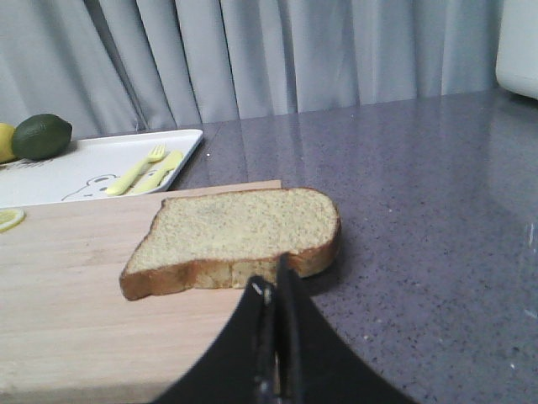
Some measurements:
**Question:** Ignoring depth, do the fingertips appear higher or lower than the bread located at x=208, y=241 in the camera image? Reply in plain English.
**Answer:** In the camera image, the fingertips appear lower than the bread located at x=208, y=241.

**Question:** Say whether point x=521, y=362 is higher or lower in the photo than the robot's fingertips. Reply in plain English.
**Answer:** Point x=521, y=362 is lower in the photo.

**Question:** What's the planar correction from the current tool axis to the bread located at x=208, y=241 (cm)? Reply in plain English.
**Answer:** Aligning the claw with the bread located at x=208, y=241 in the end effector's frame takes 4.3cm to the left and 5.8cm down.

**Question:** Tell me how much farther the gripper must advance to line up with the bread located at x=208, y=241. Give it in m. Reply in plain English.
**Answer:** Projected onto the approach axis, the distance from the fingertips to the bread located at x=208, y=241 comes to 0.151m.

